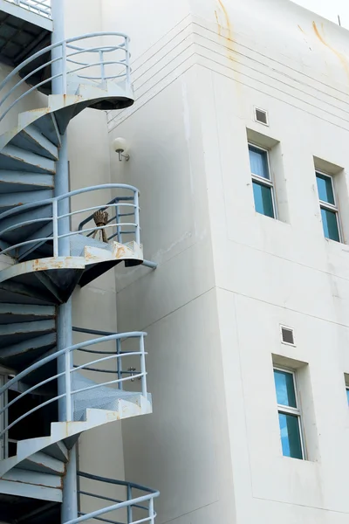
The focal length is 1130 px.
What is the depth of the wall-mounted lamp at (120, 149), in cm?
1721.9
